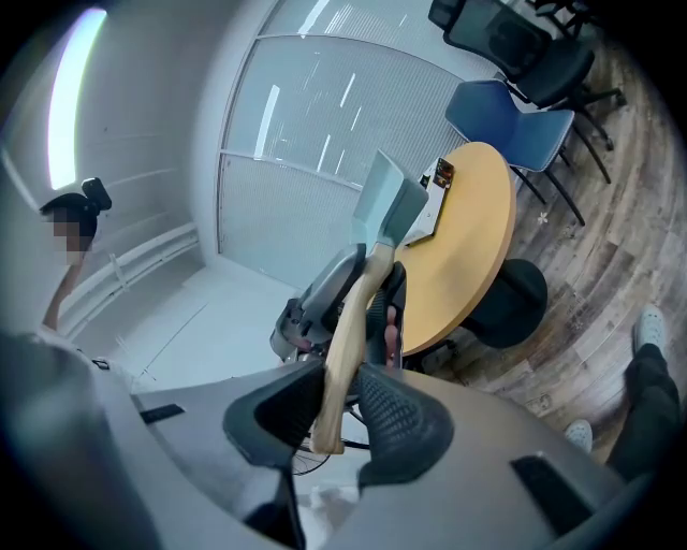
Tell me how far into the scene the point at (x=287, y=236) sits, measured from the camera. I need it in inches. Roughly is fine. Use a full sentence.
The depth of the point at (x=287, y=236) is 52 in.

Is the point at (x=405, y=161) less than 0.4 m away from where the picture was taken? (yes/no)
no

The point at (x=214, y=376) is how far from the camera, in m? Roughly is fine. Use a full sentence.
In camera coordinates, the point at (x=214, y=376) has a depth of 0.84 m.

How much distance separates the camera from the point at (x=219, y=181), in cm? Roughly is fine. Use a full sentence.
The point at (x=219, y=181) sits 113 cm from the camera.

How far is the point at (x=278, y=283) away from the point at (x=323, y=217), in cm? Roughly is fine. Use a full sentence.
The point at (x=278, y=283) and the point at (x=323, y=217) are 83 cm apart.

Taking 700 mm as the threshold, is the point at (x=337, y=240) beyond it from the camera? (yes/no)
yes

